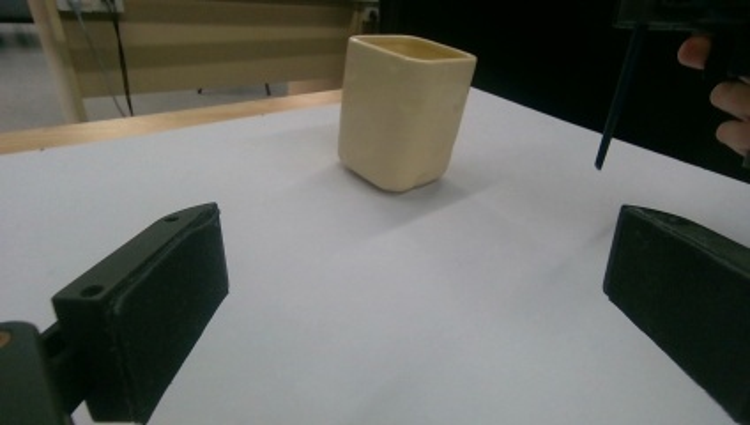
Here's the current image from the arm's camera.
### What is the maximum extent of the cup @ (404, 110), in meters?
~0.141m

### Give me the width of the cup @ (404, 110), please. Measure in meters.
~0.100m

